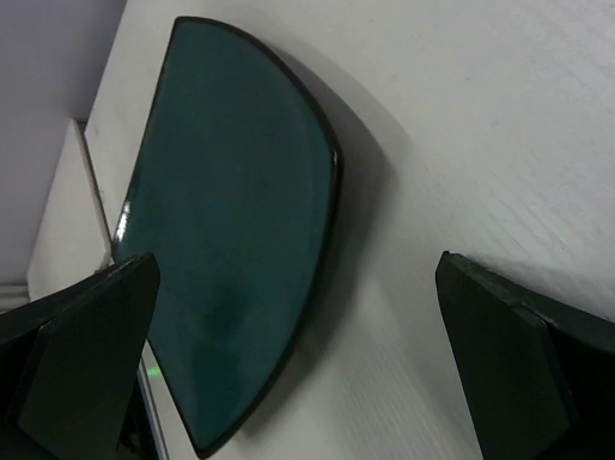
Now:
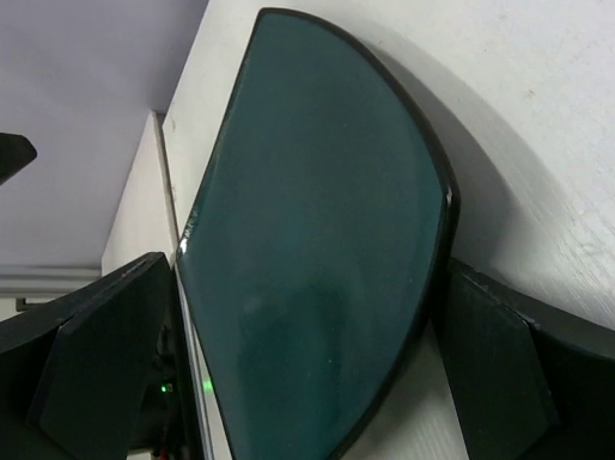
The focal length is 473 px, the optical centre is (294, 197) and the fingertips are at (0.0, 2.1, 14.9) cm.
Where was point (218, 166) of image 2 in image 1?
[145, 163]
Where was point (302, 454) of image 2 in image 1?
[238, 397]
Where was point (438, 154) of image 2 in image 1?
[329, 132]
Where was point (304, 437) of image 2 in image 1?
[239, 383]
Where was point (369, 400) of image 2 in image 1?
[283, 349]
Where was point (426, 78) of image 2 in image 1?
[318, 70]
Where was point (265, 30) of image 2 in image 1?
[181, 38]
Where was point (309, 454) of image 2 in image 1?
[243, 397]
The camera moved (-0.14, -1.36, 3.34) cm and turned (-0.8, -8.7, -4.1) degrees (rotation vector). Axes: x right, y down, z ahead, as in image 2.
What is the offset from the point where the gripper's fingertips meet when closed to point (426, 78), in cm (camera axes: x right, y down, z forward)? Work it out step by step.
In image 1: (318, 70)
Lens distortion: small
Corrected for the turn = (318, 70) rotated by (0.8, 8.7, 4.1) degrees = (401, 65)
Shift in x = 401 - 426 = -25 px
Pixels from centre = 401 - 294 = 107 px
Depth = (focal length * move right - pixels from centre * move ahead) / shift = (473 * (-0.14) - 107 * 3.34) / (-25) = (-66.22 - 357.38) / (-25) = -423.6 / (-25) = 16.9 cm
Right of the camera = (x - centre x) * depth / focal length = (426 - 294) * 16.9 / 473 = 4.7 cm
Down from the camera = (y - centre y) * depth / focal length = (78 - 197) * 16.9 / 473 = -4.3 cm
From the fingertips = (right, down, depth) - fingertips = (4.7, -4.3, 16.9) - (0.0, 2.1, 14.9) = (4.7, -6.4, 2.0) cm
If I closed now, would that point be between the fingertips? no
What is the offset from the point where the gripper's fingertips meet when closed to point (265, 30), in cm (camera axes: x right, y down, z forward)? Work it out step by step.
In image 1: (181, 38)
Lens distortion: small
Corrected for the turn = (181, 38) rotated by (0.8, 8.7, 4.1) degrees = (266, 29)
Shift in x = 266 - 265 = 1 px, too small to triangulate
Depth ≈ 23.6 cm
Right of the camera = (x - centre x) * depth / focal length = (265 - 294) * 23.6 / 473 = -1.4 cm
Down from the camera = (y - centre y) * depth / focal length = (30 - 197) * 23.6 / 473 = -8.3 cm
From the fingertips = (right, down, depth) - fingertips = (-1.4, -8.3, 23.6) - (0.0, 2.1, 14.9) = (-1.4, -10.4, 8.7) cm
If I closed now, would that point be between the fingertips? no
